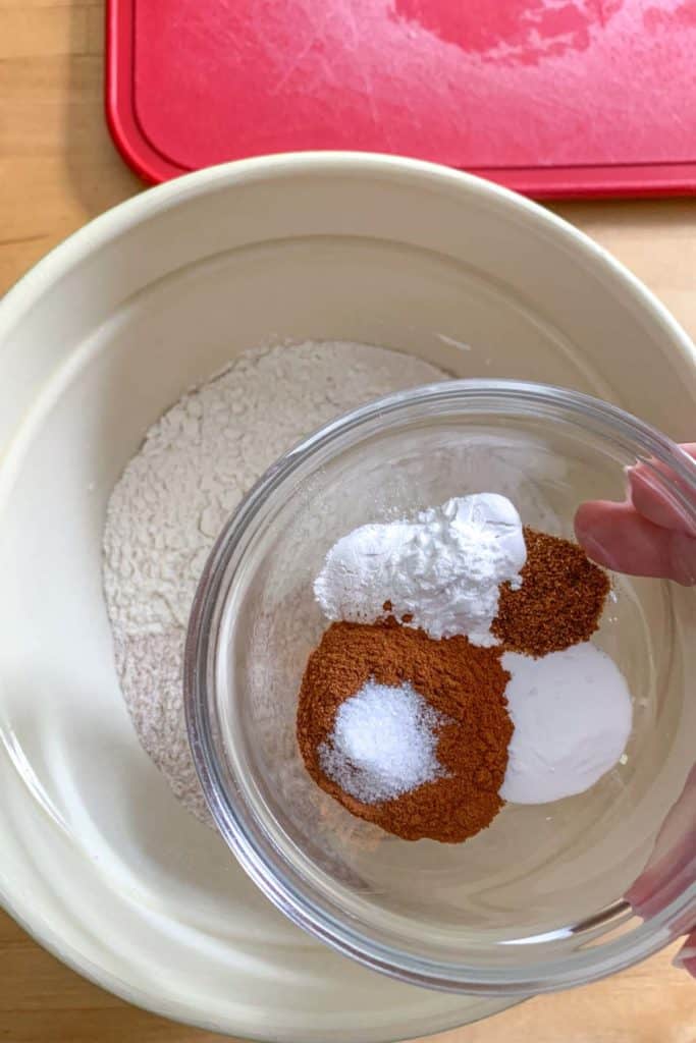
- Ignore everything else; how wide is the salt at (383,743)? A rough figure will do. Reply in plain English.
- Roughly 1 inch.
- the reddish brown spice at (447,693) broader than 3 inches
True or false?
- false
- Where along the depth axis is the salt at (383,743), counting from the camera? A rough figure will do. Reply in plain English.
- That's 12 inches.
